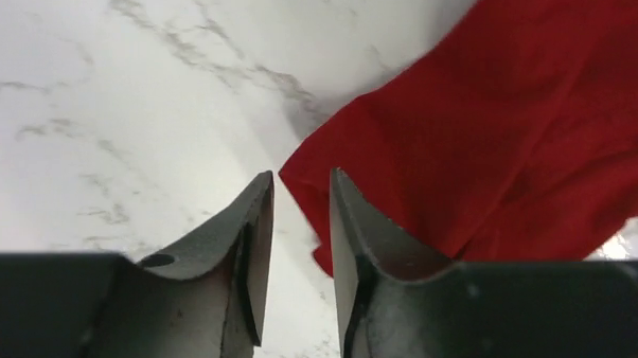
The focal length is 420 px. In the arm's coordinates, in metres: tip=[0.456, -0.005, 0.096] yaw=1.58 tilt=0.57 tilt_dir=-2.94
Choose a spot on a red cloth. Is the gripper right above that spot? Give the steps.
Red cloth: at (543, 91)
Where the gripper would land: (321, 114)
Gap right in the image ≈ 0.104 m
Gap up in the image ≈ 0.020 m
Image right, in the arm's axes = (cos(yaw), sin(yaw)) = (cos(1.58), sin(1.58)) = (-0.009, 1.000)
Image up, in the arm's axes = (-sin(yaw), cos(yaw)) = (-1.000, -0.009)
Move = gap right × image right + gap up × image up = 0.104 × (-0.009, 1.000) + 0.020 × (-1.000, -0.009) = (-0.021, 0.104) m
Target = tip + move = (0.456, -0.005) + (-0.021, 0.104) = (0.435, 0.099) m
Distance to move = √((-0.021)² + 0.104²) = 0.106 m
Lined up (within 0.02 m)? 0.106 ≥ 0.02, so no
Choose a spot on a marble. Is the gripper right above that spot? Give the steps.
Marble: at (167, 25)
Where the gripper would land: (321, 114)
Gap right in the image ≈ -0.081 m
Gap up in the image ≈ 0.048 m
Image right, in the arm's axes = (cos(yaw), sin(yaw)) = (cos(1.58), sin(1.58)) = (-0.009, 1.000)
Image up, in the arm's axes = (-sin(yaw), cos(yaw)) = (-1.000, -0.009)
Move = gap right × image right + gap up × image up = -0.081 × (-0.009, 1.000) + 0.048 × (-1.000, -0.009) = (-0.047, -0.081) m
Target = tip + move = (0.456, -0.005) + (-0.047, -0.081) = (0.409, -0.086) m
Distance to move = √((-0.047)² + (-0.081)²) = 0.094 m
Lined up (within 0.02 m)? 0.094 ≥ 0.02, so no
